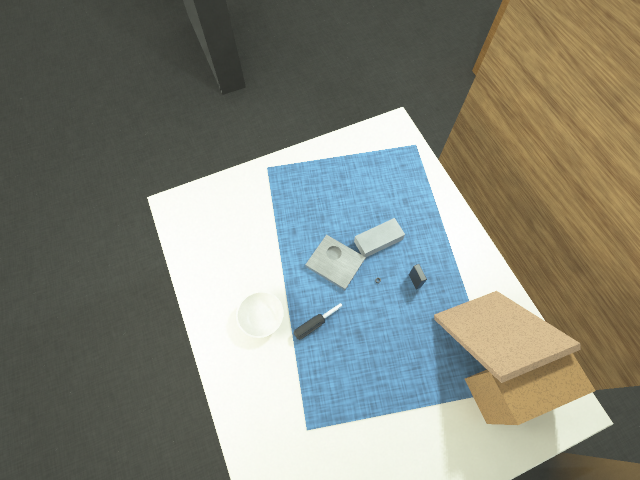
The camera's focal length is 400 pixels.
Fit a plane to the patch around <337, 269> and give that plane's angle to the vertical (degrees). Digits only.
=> 90
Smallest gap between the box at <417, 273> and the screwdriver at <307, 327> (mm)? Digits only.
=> 142
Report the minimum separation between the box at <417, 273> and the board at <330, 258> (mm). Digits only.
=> 87
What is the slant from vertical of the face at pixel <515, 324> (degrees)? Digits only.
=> 43
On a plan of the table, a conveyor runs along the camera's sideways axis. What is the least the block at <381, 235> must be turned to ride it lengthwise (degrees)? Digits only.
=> 27
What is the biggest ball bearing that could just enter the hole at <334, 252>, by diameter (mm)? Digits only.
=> 29
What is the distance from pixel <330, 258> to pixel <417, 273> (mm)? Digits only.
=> 168
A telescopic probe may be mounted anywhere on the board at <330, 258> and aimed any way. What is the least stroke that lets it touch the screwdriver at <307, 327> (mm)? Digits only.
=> 28
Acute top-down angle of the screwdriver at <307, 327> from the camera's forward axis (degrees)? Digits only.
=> 56
